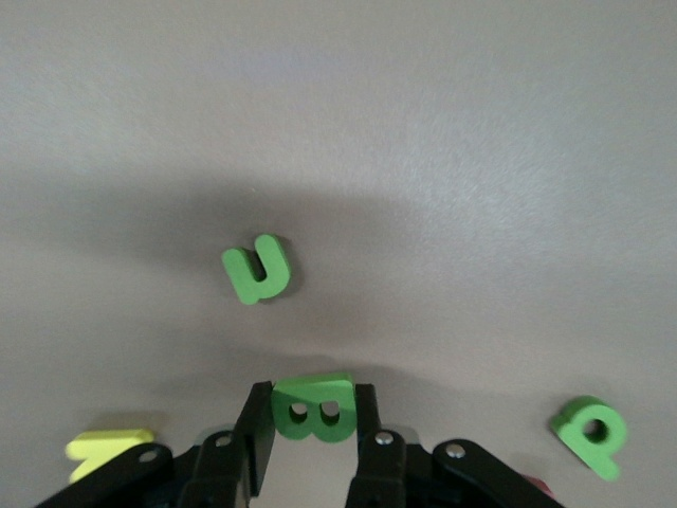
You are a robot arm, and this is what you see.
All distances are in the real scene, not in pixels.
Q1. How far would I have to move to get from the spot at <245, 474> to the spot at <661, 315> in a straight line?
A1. Around 173 mm, point to point.

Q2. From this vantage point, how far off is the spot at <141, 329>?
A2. I'd say 175 mm.

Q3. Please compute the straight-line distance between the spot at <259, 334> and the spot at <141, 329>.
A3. About 51 mm, straight-line.

